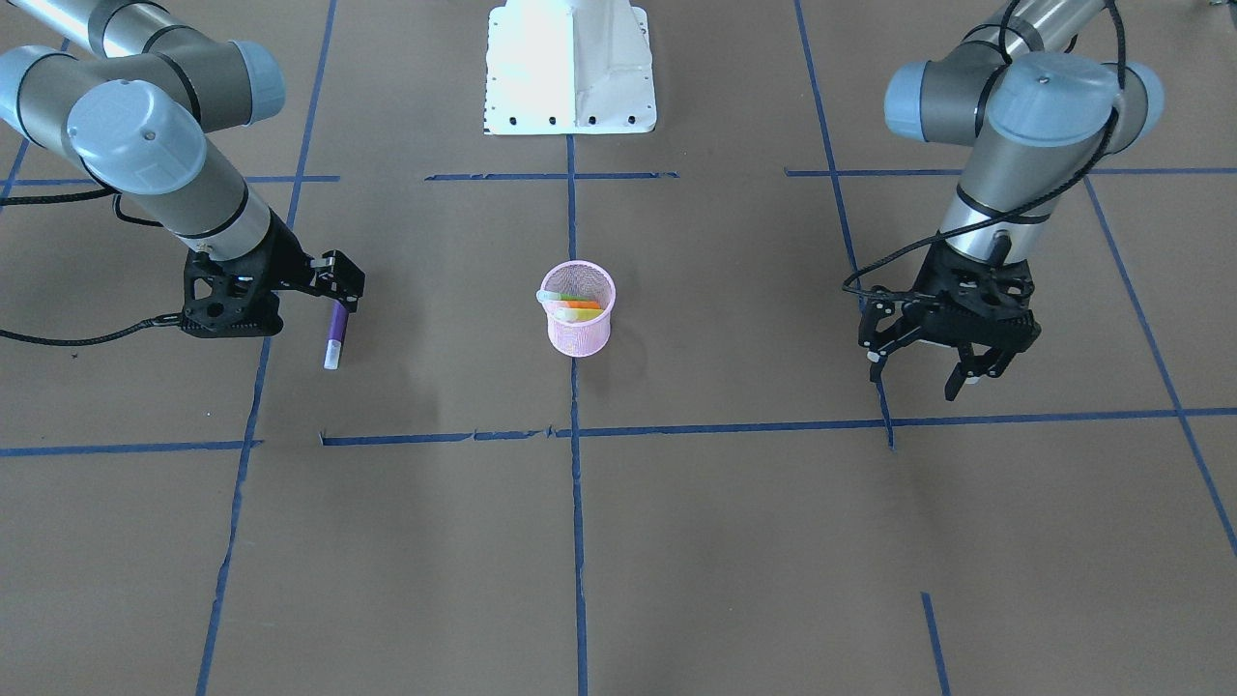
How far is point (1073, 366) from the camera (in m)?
0.903
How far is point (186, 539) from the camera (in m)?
0.761
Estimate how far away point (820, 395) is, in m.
0.871
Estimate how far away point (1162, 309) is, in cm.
94.7
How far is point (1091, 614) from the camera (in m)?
0.771
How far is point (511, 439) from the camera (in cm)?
82.3
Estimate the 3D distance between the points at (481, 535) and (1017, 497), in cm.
65.2
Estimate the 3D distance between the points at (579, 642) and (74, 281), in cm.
81.1
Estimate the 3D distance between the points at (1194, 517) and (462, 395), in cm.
91.9
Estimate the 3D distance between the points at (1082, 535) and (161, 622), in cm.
106.6
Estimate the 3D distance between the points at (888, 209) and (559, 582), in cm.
71.0
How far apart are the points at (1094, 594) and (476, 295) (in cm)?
84.3
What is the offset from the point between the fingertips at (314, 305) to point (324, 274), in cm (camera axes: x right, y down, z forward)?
5.1, -2.7, -8.9
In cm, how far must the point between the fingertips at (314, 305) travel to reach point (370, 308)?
11.6
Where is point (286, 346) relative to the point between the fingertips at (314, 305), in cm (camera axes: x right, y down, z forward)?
-7.5, 4.6, 8.4
